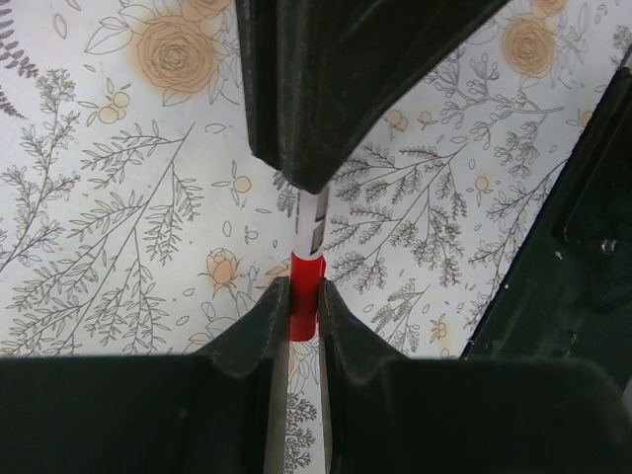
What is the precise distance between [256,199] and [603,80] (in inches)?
9.91

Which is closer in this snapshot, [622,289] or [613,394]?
[613,394]

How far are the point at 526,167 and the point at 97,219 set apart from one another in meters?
0.259

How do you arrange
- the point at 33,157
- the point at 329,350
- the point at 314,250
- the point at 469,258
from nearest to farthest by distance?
the point at 329,350 < the point at 314,250 < the point at 33,157 < the point at 469,258

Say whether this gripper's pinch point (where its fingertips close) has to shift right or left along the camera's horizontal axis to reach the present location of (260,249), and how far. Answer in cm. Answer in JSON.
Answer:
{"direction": "left", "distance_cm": 2.5}

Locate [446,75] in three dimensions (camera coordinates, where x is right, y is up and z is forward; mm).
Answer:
(86, 102, 238)

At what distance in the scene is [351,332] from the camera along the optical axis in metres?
0.092

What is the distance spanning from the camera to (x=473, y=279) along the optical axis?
9.51 inches

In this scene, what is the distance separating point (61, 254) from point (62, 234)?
0.033 feet

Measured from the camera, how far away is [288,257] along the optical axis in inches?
8.59

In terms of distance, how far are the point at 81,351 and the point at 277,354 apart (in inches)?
6.02

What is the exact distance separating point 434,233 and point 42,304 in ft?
0.717

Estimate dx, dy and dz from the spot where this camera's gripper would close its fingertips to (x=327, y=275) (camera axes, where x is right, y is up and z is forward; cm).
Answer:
(1.2, -0.2, 7.3)

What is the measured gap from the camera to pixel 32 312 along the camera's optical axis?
19.2cm

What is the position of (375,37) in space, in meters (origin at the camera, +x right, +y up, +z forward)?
(0.015, 0.044, 0.083)

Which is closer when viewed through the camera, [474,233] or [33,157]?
[33,157]

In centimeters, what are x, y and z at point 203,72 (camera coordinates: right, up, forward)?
(-5.7, 9.1, 20.9)

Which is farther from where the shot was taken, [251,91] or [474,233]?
[474,233]

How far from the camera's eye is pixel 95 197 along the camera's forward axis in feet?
0.650

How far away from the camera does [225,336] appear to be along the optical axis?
91 millimetres

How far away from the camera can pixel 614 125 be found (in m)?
0.260

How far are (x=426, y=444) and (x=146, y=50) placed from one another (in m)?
0.230

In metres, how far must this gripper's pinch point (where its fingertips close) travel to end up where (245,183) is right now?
0.088

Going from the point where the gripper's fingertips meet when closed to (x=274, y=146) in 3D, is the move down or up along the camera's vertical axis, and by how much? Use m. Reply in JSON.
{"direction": "up", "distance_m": 0.043}

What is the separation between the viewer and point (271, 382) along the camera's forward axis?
80 mm

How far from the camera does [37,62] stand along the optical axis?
7.59 inches

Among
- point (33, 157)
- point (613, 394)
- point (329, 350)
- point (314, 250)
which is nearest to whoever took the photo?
point (613, 394)
